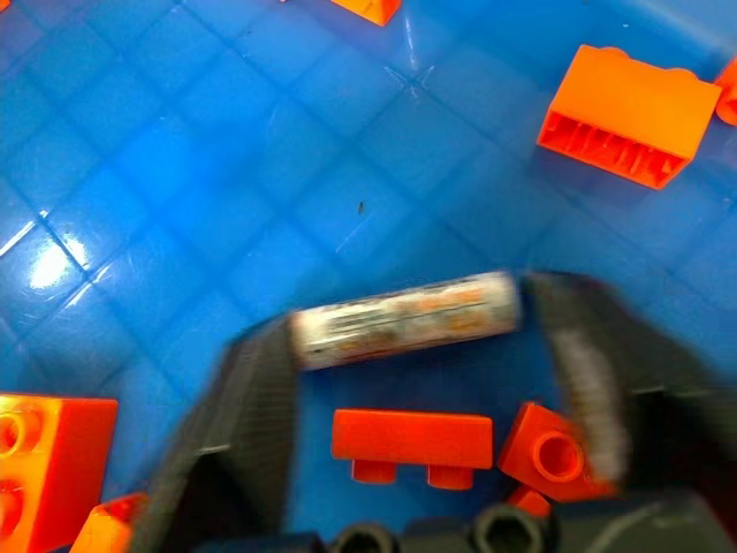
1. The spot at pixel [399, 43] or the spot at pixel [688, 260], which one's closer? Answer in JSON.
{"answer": "spot at pixel [688, 260]"}
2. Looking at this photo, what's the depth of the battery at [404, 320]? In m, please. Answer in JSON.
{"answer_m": 0.103}
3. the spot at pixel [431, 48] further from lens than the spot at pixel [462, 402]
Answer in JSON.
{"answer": true}
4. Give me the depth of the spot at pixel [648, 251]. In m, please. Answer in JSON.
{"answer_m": 0.111}
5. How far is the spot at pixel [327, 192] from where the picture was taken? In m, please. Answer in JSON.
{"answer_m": 0.126}
